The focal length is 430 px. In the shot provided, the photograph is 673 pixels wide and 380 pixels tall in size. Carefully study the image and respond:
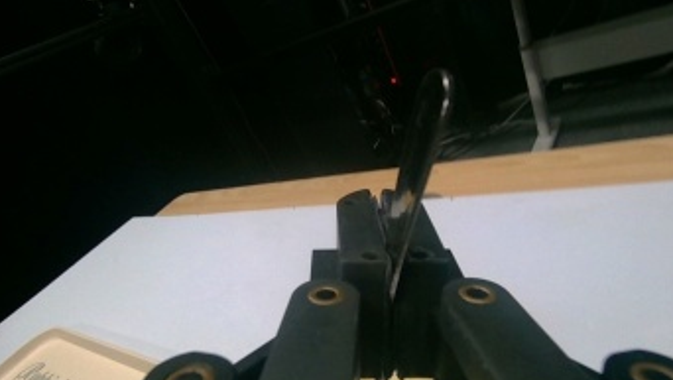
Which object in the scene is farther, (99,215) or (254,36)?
(254,36)

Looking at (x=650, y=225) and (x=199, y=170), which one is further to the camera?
(x=199, y=170)

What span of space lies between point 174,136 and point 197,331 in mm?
1112

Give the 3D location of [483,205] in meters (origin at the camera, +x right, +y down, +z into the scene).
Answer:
(0.125, 0.014, 0.364)

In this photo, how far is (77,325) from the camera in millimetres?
493

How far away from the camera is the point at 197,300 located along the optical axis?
1.398 ft

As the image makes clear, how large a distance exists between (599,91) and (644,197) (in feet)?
5.63

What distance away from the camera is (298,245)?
435 millimetres

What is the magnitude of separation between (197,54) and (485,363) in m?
1.50

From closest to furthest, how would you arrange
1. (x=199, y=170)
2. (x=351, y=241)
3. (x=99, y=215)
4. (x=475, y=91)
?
(x=351, y=241)
(x=99, y=215)
(x=199, y=170)
(x=475, y=91)

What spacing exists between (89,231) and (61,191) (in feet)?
0.40

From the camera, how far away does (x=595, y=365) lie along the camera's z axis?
0.21 m

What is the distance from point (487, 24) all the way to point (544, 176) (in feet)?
4.78

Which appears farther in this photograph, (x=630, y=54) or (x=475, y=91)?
(x=475, y=91)

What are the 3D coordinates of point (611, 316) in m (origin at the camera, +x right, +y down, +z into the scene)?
(0.151, 0.069, 0.231)

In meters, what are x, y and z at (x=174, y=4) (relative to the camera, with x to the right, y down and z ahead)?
(-0.507, -0.577, 1.344)

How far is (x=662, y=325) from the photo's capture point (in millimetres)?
215

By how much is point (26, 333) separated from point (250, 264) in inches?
12.98

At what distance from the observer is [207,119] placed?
149.1 cm

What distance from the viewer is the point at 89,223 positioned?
1.13m

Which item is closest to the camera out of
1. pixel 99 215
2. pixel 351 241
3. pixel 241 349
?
pixel 351 241

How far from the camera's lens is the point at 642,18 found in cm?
131.1

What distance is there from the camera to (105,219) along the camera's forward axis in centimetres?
115.8
